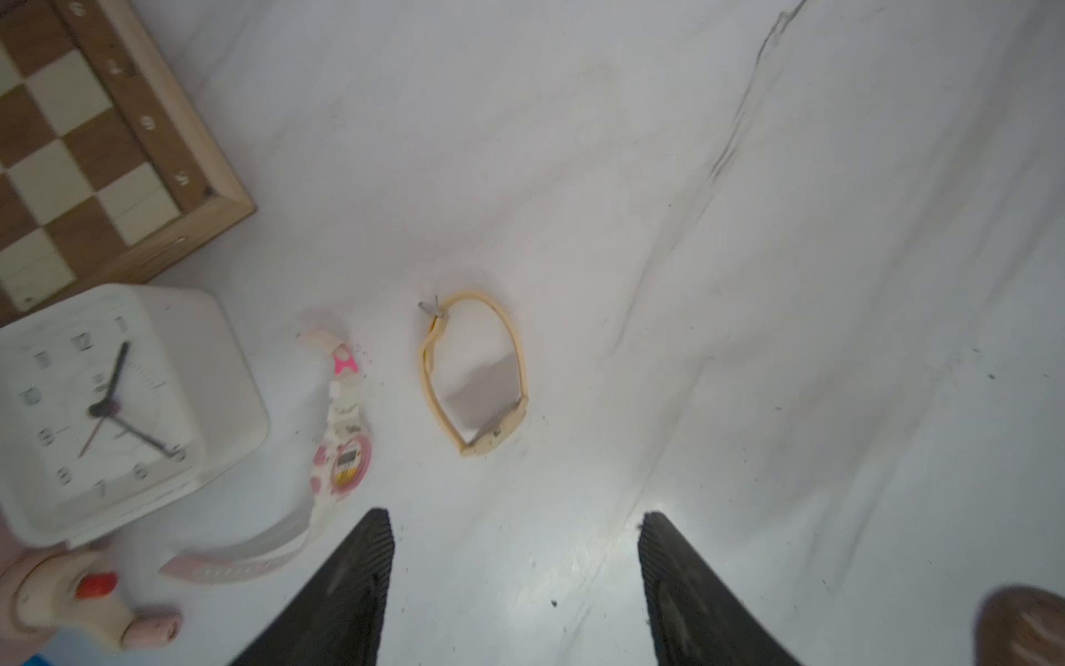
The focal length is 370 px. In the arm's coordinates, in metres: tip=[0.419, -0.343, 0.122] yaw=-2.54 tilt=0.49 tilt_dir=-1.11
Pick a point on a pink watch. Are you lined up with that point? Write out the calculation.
Pink watch: pixel (344, 461)
Going straight down, the gripper lands at: (513, 431)
Error right in the picture ≈ -0.080 m
Error up in the picture ≈ -0.009 m
Picture right, in the arm's axes = (cos(yaw), sin(yaw)) = (cos(-2.54), sin(-2.54)) = (-0.824, -0.566)
Picture up, in the arm's axes = (-sin(yaw), cos(yaw)) = (0.566, -0.824)
Move = error right × picture right + error up × picture up = -0.080 × (-0.824, -0.566) + (-0.009) × (0.566, -0.824) = (0.061, 0.053) m
Target = tip + move = (0.419, -0.343) + (0.061, 0.053) = (0.480, -0.290) m
Distance to move = √(0.061² + 0.053²) = 0.081 m
Lined up (within 0.02 m)? 0.081 ≥ 0.02, so no
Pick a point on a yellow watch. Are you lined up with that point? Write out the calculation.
Yellow watch: pixel (479, 374)
Going straight down, the gripper lands at: (513, 431)
Error right in the picture ≈ -0.017 m
Error up in the picture ≈ 0.028 m
Picture right, in the arm's axes = (cos(yaw), sin(yaw)) = (cos(-2.54), sin(-2.54)) = (-0.824, -0.566)
Picture up, in the arm's axes = (-sin(yaw), cos(yaw)) = (0.566, -0.824)
Move = error right × picture right + error up × picture up = -0.017 × (-0.824, -0.566) + 0.028 × (0.566, -0.824) = (0.030, -0.013) m
Target = tip + move = (0.419, -0.343) + (0.030, -0.013) = (0.449, -0.356) m
Distance to move = √(0.030² + (-0.013)²) = 0.033 m
Lined up (within 0.02 m)? 0.033 ≥ 0.02, so no
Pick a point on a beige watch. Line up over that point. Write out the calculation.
Beige watch: pixel (490, 437)
Going straight down, the gripper lands at: (513, 431)
Error right in the picture ≈ -0.012 m
Error up in the picture ≈ -0.002 m
Picture right, in the arm's axes = (cos(yaw), sin(yaw)) = (cos(-2.54), sin(-2.54)) = (-0.824, -0.566)
Picture up, in the arm's axes = (-sin(yaw), cos(yaw)) = (0.566, -0.824)
Move = error right × picture right + error up × picture up = -0.012 × (-0.824, -0.566) + (-0.002) × (0.566, -0.824) = (0.009, 0.008) m
Target = tip + move = (0.419, -0.343) + (0.009, 0.008) = (0.428, -0.335) m
Distance to move = √(0.009² + 0.008²) = 0.012 m
Lined up already (within 0.02 m)? 0.012 < 0.02, so yes
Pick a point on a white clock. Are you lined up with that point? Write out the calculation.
White clock: pixel (115, 404)
Going straight down, the gripper lands at: (513, 431)
Error right in the picture ≈ -0.166 m
Error up in the picture ≈ 0.021 m
Picture right, in the arm's axes = (cos(yaw), sin(yaw)) = (cos(-2.54), sin(-2.54)) = (-0.824, -0.566)
Picture up, in the arm's axes = (-sin(yaw), cos(yaw)) = (0.566, -0.824)
Move = error right × picture right + error up × picture up = -0.166 × (-0.824, -0.566) + 0.021 × (0.566, -0.824) = (0.149, 0.077) m
Target = tip + move = (0.419, -0.343) + (0.149, 0.077) = (0.568, -0.266) m
Distance to move = √(0.149² + 0.077²) = 0.168 m
Lined up (within 0.02 m)? 0.168 ≥ 0.02, so no
